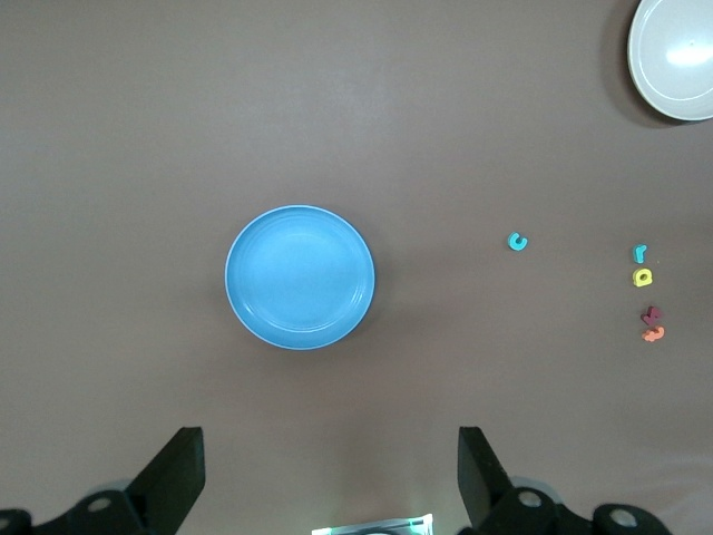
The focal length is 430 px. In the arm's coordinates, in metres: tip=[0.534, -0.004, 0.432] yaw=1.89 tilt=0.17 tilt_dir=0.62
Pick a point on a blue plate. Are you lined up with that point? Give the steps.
Blue plate: pixel (299, 278)
Spot straight below the gripper: (335, 239)
Offset right in the image ≈ -0.052 m
Offset up in the image ≈ -0.053 m
Image right, in the arm's axes = (cos(yaw), sin(yaw)) = (cos(1.89), sin(1.89)) = (-0.314, 0.949)
Image up, in the arm's axes = (-sin(yaw), cos(yaw)) = (-0.949, -0.314)
Move = offset right × image right + offset up × image up = -0.052 × (-0.314, 0.949) + (-0.053) × (-0.949, -0.314) = (0.067, -0.033) m
Goal = tip + move = (0.534, -0.004) + (0.067, -0.033) = (0.601, -0.037) m
Distance to move = √(0.067² + (-0.033)²) = 0.075 m
Lined up (within 0.02 m)? 0.075 ≥ 0.02, so no
